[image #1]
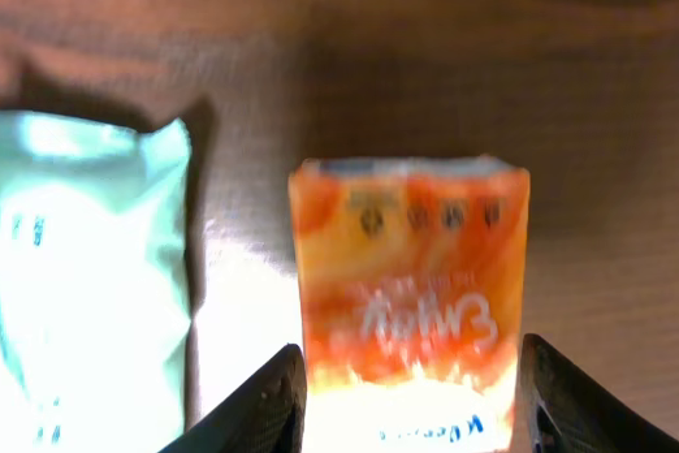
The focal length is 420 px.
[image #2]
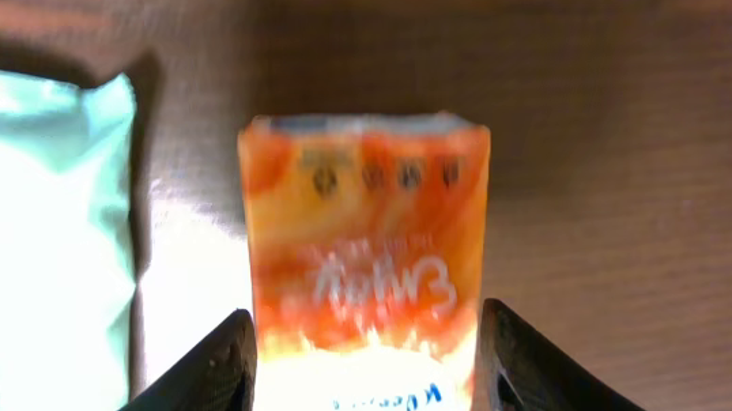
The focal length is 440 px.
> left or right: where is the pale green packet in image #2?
left
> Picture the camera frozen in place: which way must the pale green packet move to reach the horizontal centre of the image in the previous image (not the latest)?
right
